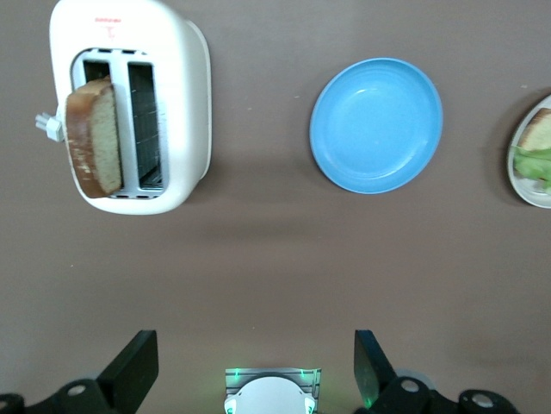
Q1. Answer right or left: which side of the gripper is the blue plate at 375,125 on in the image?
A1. right

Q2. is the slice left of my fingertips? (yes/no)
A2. yes

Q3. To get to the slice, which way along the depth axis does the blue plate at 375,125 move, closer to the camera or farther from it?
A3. closer

